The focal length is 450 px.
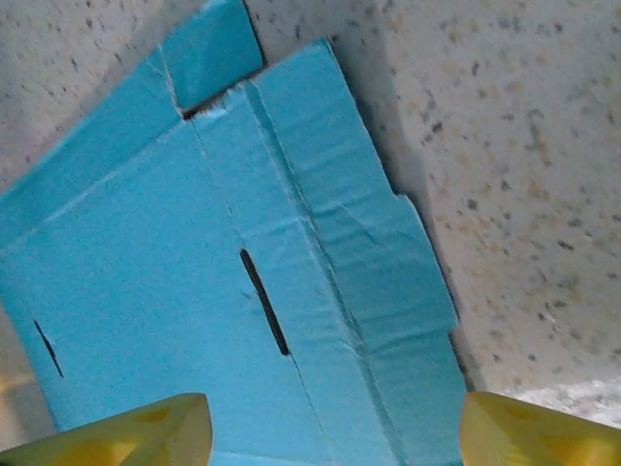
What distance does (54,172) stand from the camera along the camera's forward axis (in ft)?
0.70

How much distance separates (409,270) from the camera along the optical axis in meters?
0.12

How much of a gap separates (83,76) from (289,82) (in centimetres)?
10.4

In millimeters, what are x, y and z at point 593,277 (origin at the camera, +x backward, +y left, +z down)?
(-95, -63, 10)

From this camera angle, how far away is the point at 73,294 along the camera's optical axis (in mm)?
242

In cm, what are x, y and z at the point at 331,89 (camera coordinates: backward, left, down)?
(-11.6, -0.6, -3.7)

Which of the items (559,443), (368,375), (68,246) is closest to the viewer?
(559,443)

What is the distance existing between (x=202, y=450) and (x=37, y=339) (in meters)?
0.26

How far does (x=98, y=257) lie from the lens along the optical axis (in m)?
0.22

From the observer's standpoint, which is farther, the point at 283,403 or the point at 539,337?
the point at 283,403

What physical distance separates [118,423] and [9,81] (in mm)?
202

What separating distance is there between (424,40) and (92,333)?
225mm

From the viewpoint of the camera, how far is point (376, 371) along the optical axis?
138 mm

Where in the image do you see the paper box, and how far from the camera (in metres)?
(349, 269), 0.131 metres

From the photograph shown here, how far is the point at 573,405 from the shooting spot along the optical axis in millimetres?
105

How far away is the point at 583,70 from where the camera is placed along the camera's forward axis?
0.09 metres

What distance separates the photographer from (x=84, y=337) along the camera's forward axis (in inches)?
9.84

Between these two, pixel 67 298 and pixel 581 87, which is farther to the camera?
pixel 67 298
